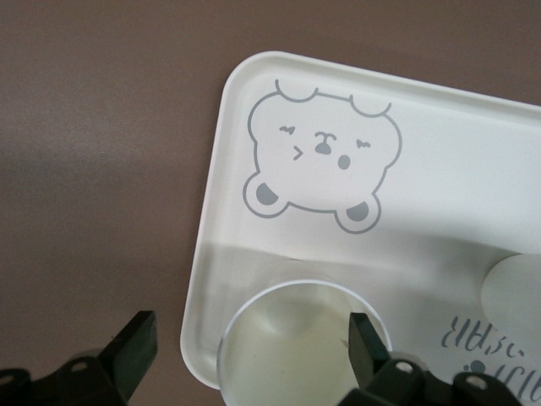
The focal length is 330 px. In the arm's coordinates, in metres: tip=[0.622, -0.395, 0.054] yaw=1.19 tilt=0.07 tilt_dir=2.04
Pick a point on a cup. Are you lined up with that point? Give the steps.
Cup: pixel (282, 351)
Where the gripper would land: (254, 298)
Gap right in the image ~ 0.017 m
Gap up in the image ~ -0.031 m
Image right, in the arm's axes = (cos(yaw), sin(yaw)) = (cos(1.19), sin(1.19)) = (0.372, 0.928)
Image up, in the arm's axes = (-sin(yaw), cos(yaw)) = (-0.928, 0.372)
Move = gap right * image right + gap up * image up = 0.017 * (0.372, 0.928) + (-0.031) * (-0.928, 0.372) = (0.035, 0.004) m
New position = tip + move = (0.622, -0.395) + (0.035, 0.004) = (0.657, -0.391) m
Length of the move = sqrt(0.035**2 + 0.004**2) = 0.035 m
Lined up (within 0.02 m)? 0.035 >= 0.02, so no
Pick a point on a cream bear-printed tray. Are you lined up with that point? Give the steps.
Cream bear-printed tray: pixel (397, 183)
Where the gripper would land: (254, 298)
Gap right in the image ~ 0.099 m
Gap up in the image ~ 0.074 m
Image right, in the arm's axes = (cos(yaw), sin(yaw)) = (cos(1.19), sin(1.19)) = (0.372, 0.928)
Image up, in the arm's axes = (-sin(yaw), cos(yaw)) = (-0.928, 0.372)
Move = gap right * image right + gap up * image up = 0.099 * (0.372, 0.928) + 0.074 * (-0.928, 0.372) = (-0.032, 0.119) m
New position = tip + move = (0.622, -0.395) + (-0.032, 0.119) = (0.590, -0.276) m
Length of the move = sqrt((-0.032)**2 + 0.119**2) = 0.123 m
Lined up (within 0.02 m)? 0.123 >= 0.02, so no
